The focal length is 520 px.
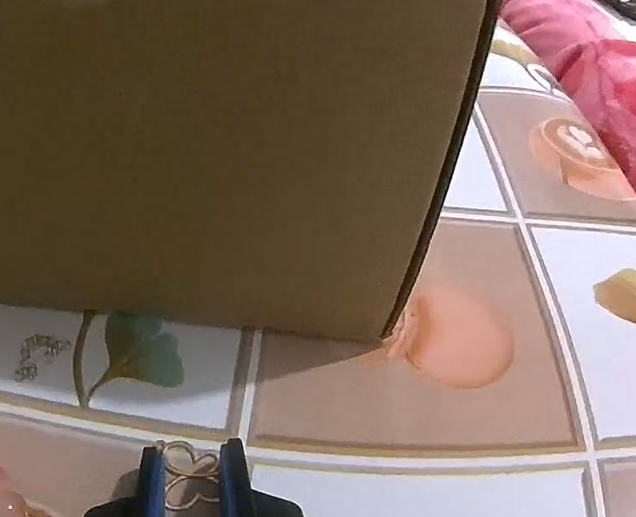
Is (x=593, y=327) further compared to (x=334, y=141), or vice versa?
(x=593, y=327)

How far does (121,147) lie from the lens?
0.338 feet

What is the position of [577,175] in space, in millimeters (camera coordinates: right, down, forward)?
(121, -41, 216)

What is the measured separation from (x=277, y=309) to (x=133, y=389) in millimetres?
45

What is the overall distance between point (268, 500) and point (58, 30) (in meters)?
0.10

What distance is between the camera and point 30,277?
0.14 m

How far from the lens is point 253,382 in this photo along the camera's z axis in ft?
0.46

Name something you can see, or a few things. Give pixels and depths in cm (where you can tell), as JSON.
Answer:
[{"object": "small gold butterfly-shaped wire charm", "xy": [191, 471]}, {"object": "brown cardboard box", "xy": [67, 132], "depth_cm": 9.9}, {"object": "tiled-pattern tabletop", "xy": [406, 480], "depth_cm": 12.2}]

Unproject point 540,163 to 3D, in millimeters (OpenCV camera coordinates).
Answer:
(103, -45, 220)

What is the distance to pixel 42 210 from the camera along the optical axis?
115 mm

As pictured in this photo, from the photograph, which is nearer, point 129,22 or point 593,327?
point 129,22

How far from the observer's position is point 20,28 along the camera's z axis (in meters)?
0.08

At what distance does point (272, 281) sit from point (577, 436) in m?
0.10

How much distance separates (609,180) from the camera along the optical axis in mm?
216

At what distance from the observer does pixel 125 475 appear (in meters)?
0.12

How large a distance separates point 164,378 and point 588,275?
0.15m

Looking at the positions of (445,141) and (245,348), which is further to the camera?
(245,348)

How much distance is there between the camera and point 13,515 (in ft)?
0.33
